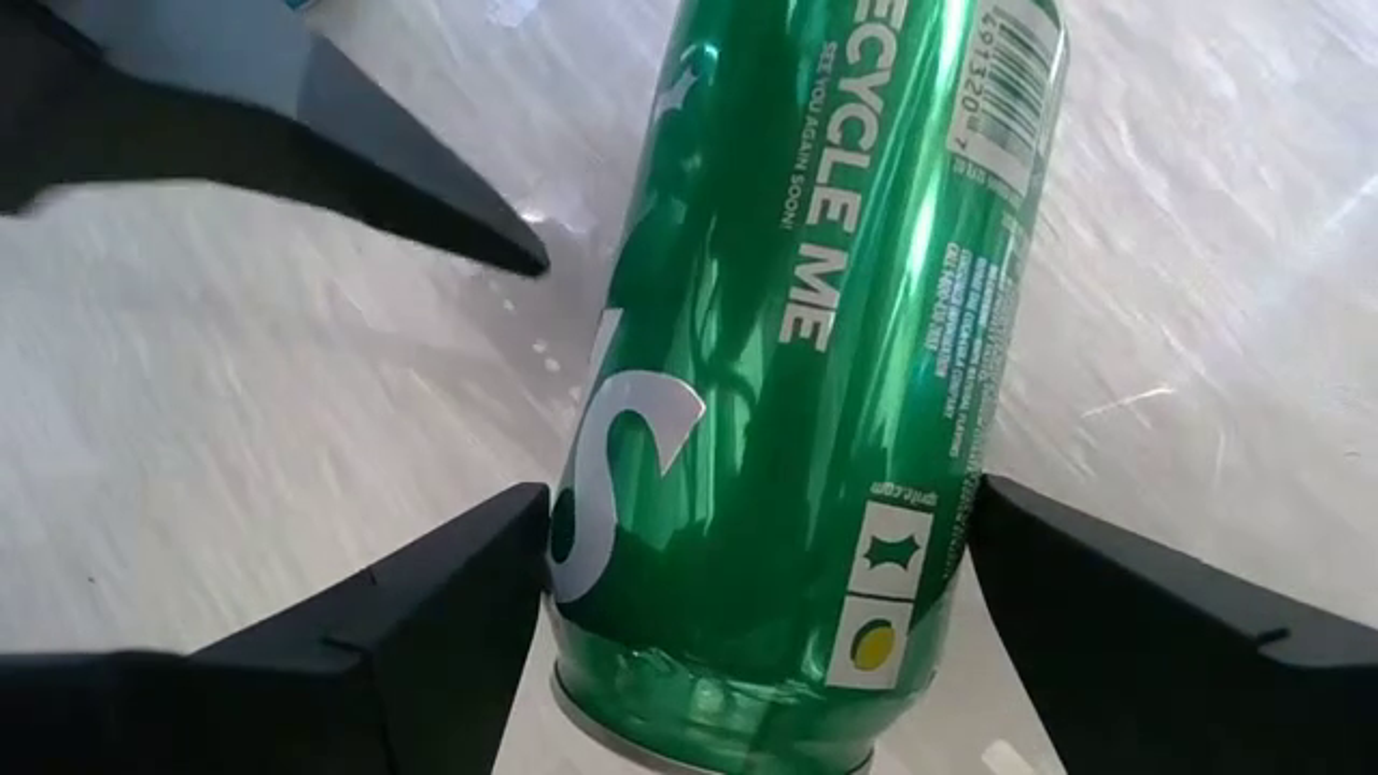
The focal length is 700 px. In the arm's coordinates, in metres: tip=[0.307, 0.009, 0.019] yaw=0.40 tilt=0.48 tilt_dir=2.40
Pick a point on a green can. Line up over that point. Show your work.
Green can: at (763, 504)
Going straight down, the gripper lands at: (767, 507)
Gap right in the picture ~ 0.003 m
Gap up in the picture ~ 0.003 m
Picture right, in the arm's axes = (cos(yaw), sin(yaw)) = (cos(0.40), sin(0.40)) = (0.921, 0.389)
Picture up, in the arm's axes = (-sin(yaw), cos(yaw)) = (-0.389, 0.921)
Move = gap right * picture right + gap up * picture up = 0.003 * (0.921, 0.389) + 0.003 * (-0.389, 0.921) = (0.002, 0.004) m
Goal = tip + move = (0.307, 0.009) + (0.002, 0.004) = (0.309, 0.013) m
Distance to move = sqrt(0.002**2 + 0.004**2) = 0.004 m
Already lined up (within 0.02 m)? 0.004 < 0.02, so yes
